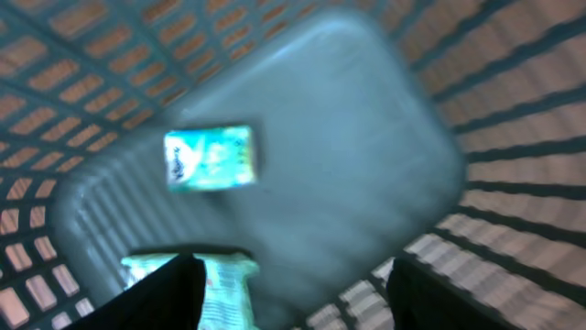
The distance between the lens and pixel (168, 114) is 28 centimetres.
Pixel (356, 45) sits 29 centimetres from the camera.
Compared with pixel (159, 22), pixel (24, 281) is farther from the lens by 4 centimetres.
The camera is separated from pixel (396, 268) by 9 centimetres.
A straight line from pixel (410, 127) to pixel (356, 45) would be 10 centimetres long.
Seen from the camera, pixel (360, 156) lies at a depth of 29 centimetres.
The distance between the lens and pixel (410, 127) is 29 centimetres.
